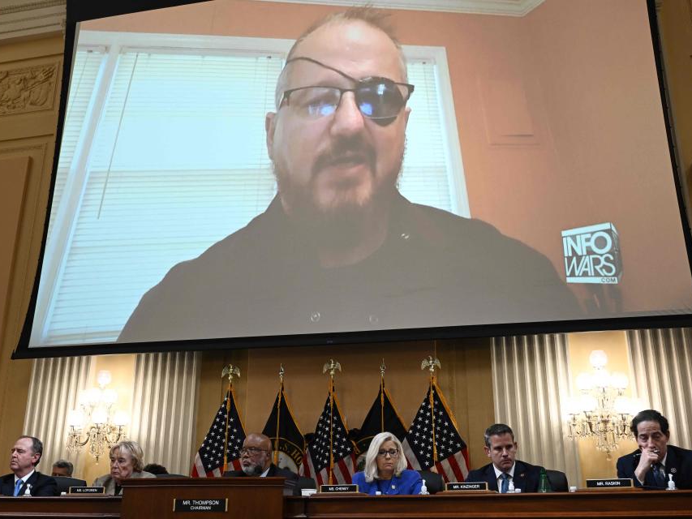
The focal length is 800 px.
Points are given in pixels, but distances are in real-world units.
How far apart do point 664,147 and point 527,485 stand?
2944mm

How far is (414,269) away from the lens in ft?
21.0

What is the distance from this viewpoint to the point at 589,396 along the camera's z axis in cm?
616

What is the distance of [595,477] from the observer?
19.8ft

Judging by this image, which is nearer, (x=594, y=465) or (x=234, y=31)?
(x=594, y=465)

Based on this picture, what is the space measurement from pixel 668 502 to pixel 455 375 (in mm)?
3095

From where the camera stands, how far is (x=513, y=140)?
665cm

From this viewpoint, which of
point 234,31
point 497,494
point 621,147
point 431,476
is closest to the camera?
point 497,494

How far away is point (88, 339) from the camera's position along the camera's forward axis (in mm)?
6930

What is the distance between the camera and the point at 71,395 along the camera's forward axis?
23.8ft

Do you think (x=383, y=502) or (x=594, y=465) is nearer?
(x=383, y=502)

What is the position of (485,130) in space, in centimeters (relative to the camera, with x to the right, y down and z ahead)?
(117, -108, 677)

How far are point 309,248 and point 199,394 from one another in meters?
1.66

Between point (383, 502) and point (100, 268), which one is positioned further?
point (100, 268)

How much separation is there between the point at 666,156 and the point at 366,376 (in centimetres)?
296

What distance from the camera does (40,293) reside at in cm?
718

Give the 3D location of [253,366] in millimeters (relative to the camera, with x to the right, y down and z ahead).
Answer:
(-808, 932, 7001)

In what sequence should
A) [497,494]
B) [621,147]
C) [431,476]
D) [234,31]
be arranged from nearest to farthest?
[497,494] < [431,476] < [621,147] < [234,31]

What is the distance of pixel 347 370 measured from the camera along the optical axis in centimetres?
682

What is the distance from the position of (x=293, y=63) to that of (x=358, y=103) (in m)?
0.82

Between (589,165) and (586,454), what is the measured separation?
224cm

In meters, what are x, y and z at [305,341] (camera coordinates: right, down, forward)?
(-0.33, 0.66, 6.43)

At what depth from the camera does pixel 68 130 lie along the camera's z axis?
7.66m
